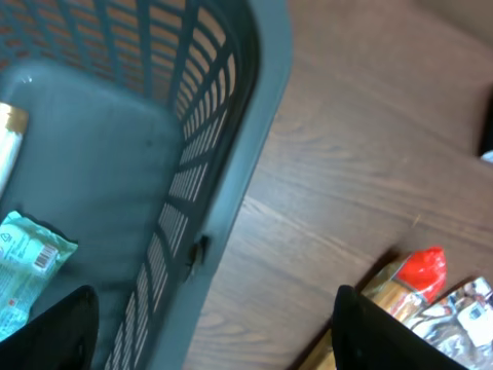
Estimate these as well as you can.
For it to be horizontally centred in the picture, the grey basket seen at (144, 78) would have to travel to the right.
The vertical direction in the picture that takes the teal packet to the grey basket seen at (144, 78) is up.
Moving the grey basket seen at (144, 78) over to the teal packet requires a horizontal shift in the frame to the left.
